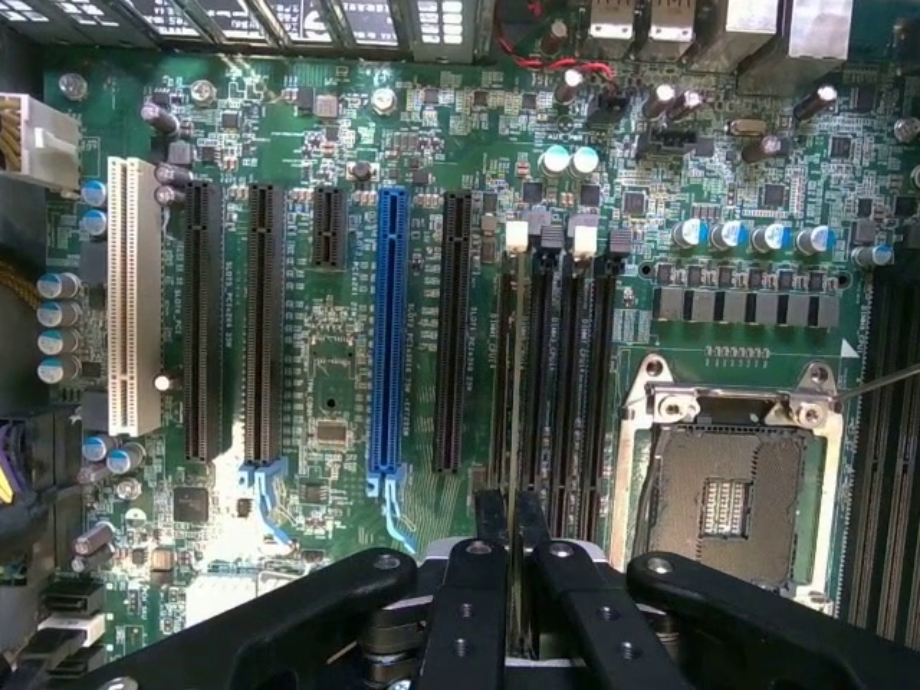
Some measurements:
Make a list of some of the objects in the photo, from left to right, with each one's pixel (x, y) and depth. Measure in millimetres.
1. white power connector: [39, 144]; 160 mm
2. green computer motherboard: [705, 229]; 177 mm

